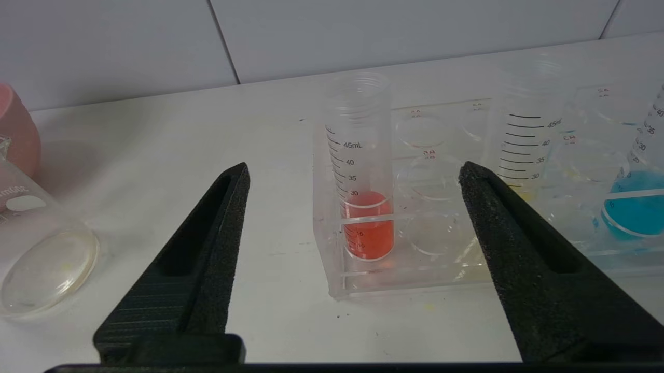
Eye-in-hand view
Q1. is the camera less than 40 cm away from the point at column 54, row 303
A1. yes

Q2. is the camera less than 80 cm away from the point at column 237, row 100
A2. yes

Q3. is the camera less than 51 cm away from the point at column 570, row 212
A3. yes

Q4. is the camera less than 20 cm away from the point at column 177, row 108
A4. no

